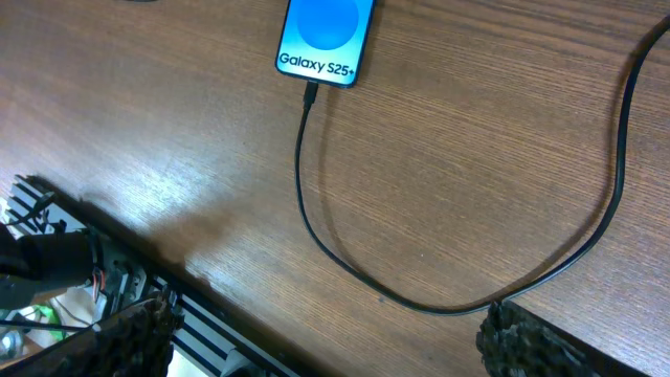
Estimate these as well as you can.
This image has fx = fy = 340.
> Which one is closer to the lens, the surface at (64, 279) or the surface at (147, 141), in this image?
The surface at (64, 279)
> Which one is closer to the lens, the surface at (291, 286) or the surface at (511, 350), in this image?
The surface at (511, 350)
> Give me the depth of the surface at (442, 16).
28.2 centimetres
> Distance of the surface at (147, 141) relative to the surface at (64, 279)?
17.1 centimetres
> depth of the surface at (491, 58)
26.6 centimetres
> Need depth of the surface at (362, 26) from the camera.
29.5 centimetres
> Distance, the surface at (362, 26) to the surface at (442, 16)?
6.7 centimetres
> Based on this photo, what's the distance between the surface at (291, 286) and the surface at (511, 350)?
26.2 centimetres
